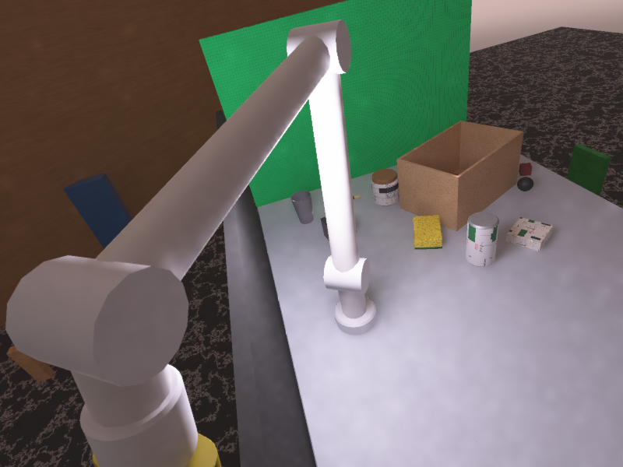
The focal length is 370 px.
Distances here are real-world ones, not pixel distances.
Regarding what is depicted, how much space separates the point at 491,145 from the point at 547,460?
860 millimetres

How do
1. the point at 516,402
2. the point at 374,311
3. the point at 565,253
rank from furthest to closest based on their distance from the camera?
the point at 565,253, the point at 374,311, the point at 516,402

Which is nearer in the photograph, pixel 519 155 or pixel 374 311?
pixel 374 311

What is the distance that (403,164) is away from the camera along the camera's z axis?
1.049 metres

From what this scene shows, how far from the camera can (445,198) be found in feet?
3.241

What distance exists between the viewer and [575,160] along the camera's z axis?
2.199m

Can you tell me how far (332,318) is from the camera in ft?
2.823

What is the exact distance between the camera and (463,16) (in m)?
1.311

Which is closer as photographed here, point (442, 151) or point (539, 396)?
point (539, 396)

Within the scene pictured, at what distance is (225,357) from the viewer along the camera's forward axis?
1.925m

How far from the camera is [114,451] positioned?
0.242m

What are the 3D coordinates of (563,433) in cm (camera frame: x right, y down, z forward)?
(39.8, 31.6, 58.2)

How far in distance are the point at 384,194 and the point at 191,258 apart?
94.1 cm

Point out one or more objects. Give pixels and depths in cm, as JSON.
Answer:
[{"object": "ball", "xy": [525, 184], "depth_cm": 107.1}, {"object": "box", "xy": [529, 233], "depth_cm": 91.3}, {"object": "cup", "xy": [303, 206], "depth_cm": 114.6}, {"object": "can", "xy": [481, 238], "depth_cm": 84.1}]

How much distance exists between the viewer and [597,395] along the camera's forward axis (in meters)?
0.615

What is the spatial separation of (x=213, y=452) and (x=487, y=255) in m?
0.769

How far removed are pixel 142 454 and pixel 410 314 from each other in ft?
2.189

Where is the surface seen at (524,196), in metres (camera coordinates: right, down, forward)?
(0.623, -0.108, 1.078)
